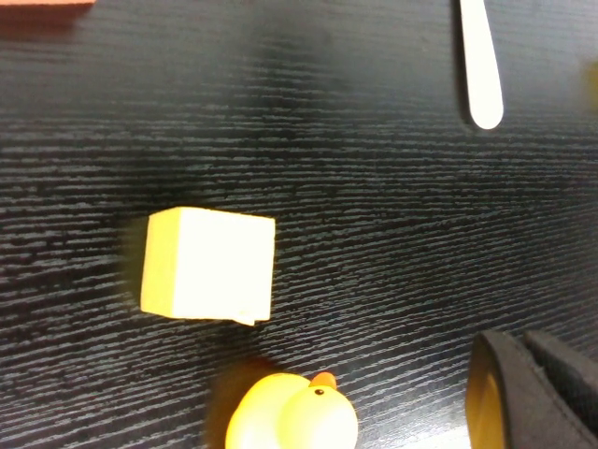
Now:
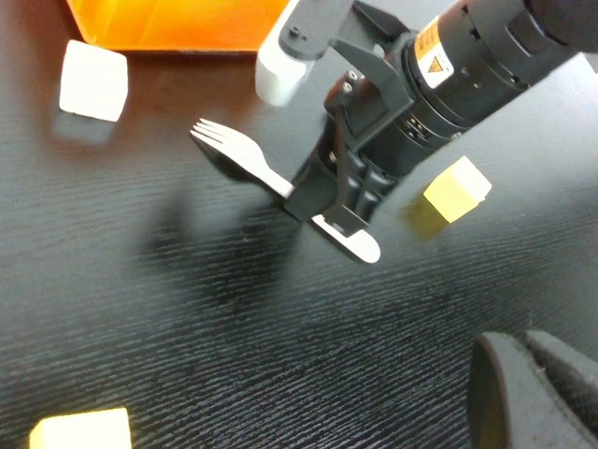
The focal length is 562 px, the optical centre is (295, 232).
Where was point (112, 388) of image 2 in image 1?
[246, 188]
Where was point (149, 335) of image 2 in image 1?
[295, 136]
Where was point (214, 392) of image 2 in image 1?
[352, 224]
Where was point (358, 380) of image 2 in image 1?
[502, 254]
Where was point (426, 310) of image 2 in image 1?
[593, 196]
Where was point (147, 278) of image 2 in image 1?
[305, 64]
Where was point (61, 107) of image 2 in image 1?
out of view
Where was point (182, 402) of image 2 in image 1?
[317, 226]
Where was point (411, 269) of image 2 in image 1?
[591, 143]
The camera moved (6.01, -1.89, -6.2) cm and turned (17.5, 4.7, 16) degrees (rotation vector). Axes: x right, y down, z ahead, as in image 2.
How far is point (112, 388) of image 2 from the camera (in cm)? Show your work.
In image 1: (246, 188)
Lens distortion: small
Corrected for the turn = (246, 188) rotated by (-17.5, -4.7, -16) degrees = (211, 383)
Parallax in x = 211 - 112 = 99 px
Pixels from centre = 211 - 295 = -84 px
Depth = (focal length × move right - pixels from centre × move ahead) / parallax = (562 × 6.01 - (-84) × (-6.2)) / 99 = (3377.62 - 520.8) / 99 = 2856.82 / 99 = 28.9 cm
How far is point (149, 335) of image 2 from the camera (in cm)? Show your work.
In image 1: (295, 136)
Lens distortion: small
Corrected for the turn = (295, 136) rotated by (-17.5, -4.7, -16) degrees = (247, 317)
Parallax in x = 247 - 149 = 98 px
Pixels from centre = 247 - 295 = -48 px
Depth = (focal length × move right - pixels from centre × move ahead) / parallax = (562 × 6.01 - (-48) × (-6.2)) / 98 = (3377.62 - 297.6) / 98 = 3080.02 / 98 = 31.4 cm
